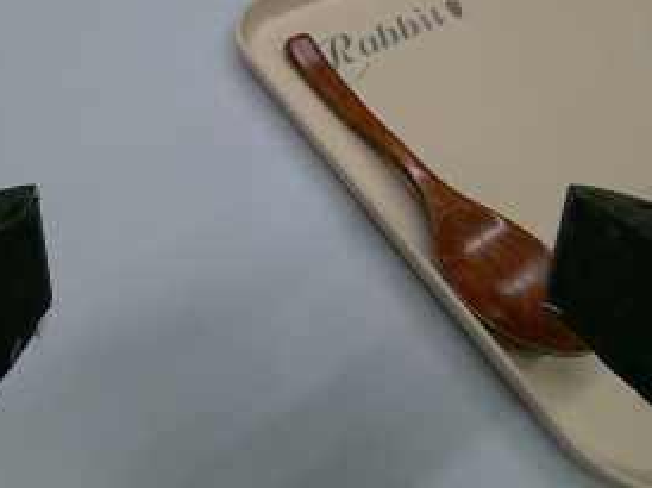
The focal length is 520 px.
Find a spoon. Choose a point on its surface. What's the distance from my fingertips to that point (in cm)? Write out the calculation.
Where the fingertips would meet: pixel (307, 211), depth ≈ 11.2 cm
Spoon: pixel (436, 203), depth ≈ 20.5 cm
Forward = object depth − fingertip depth = 20.5 − 11.2 = 9.3 cm
Right of the fingertips ≈ 5.9 cm
Down from the fingertips ≈ -0.2 cm
Straight-line distance = √(forward² + right² + down²) = √(9.3² + 5.9² + (-0.2)²) = 11.0 cm
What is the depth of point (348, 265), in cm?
20.4
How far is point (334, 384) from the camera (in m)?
0.179
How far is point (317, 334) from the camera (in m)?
0.189
